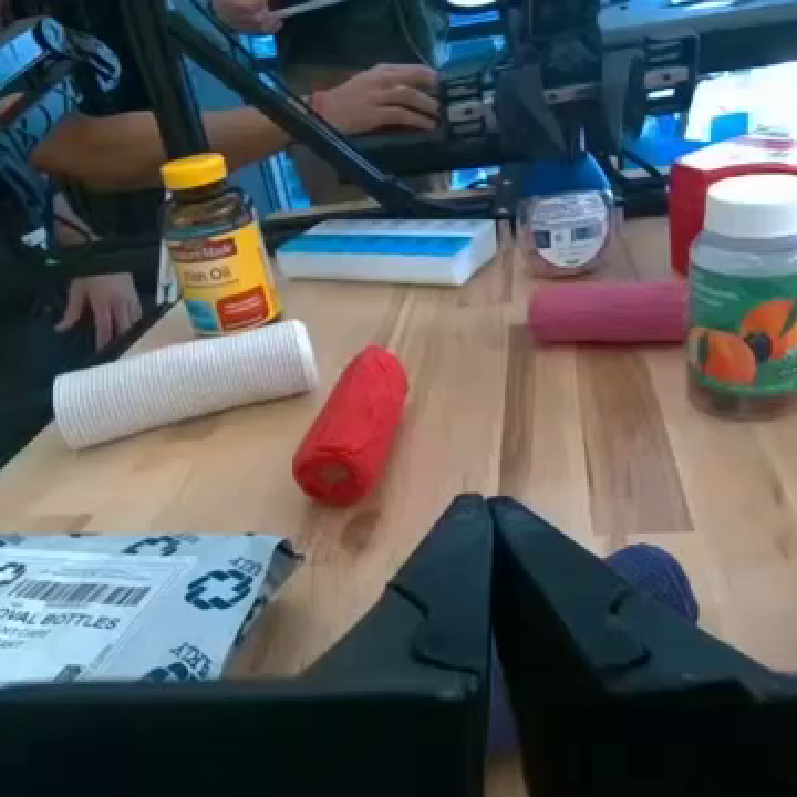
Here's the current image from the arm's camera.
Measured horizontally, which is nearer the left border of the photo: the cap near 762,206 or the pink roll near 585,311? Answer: the pink roll
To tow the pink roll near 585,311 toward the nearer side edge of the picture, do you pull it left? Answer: no
